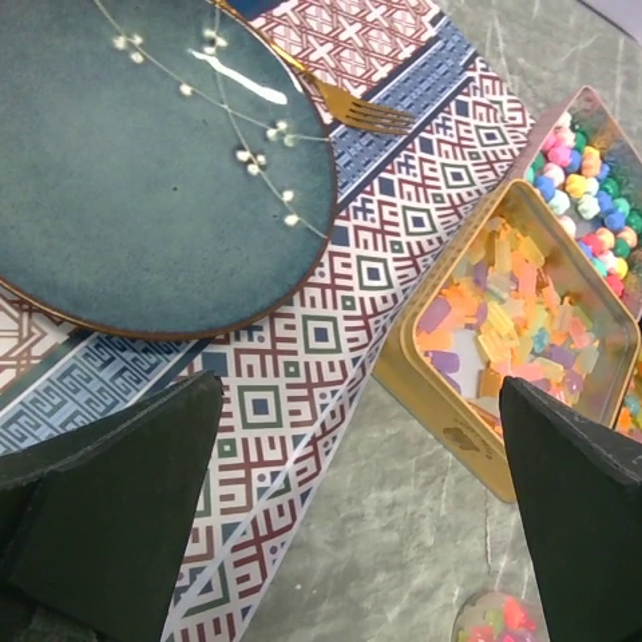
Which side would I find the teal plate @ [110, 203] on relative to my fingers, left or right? left
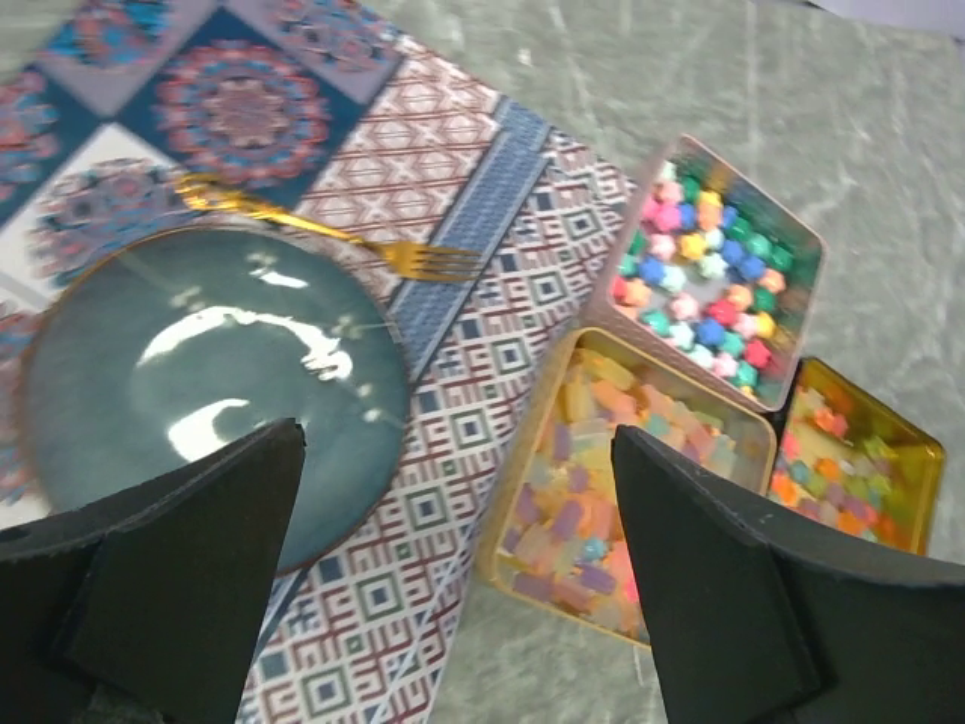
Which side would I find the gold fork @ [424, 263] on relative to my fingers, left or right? left
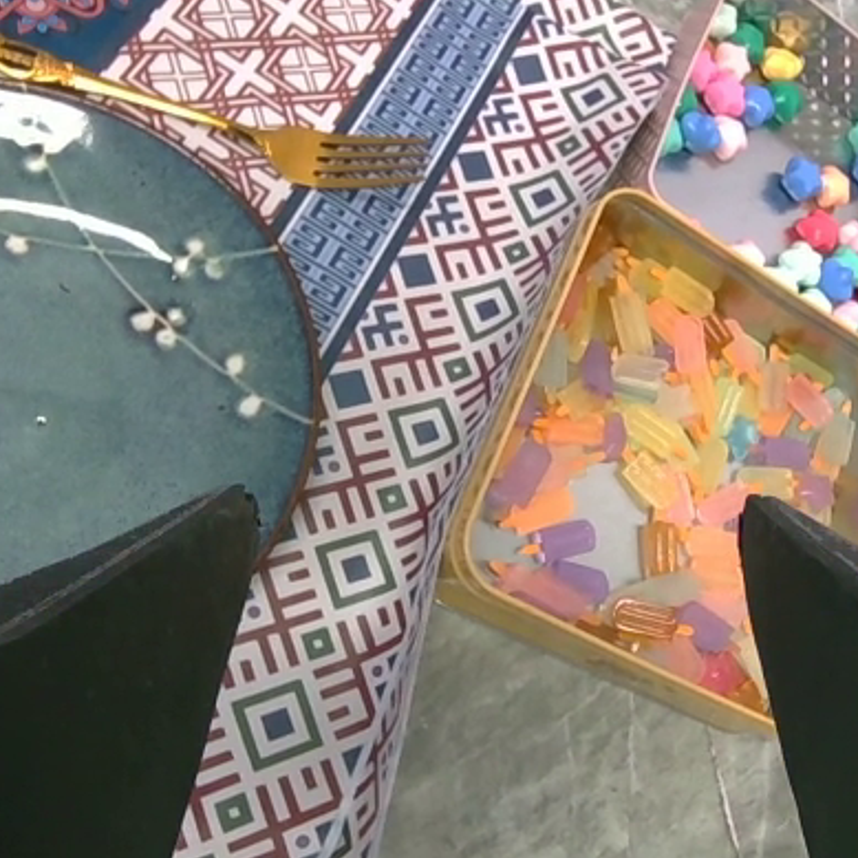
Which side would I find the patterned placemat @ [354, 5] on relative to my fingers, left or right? left
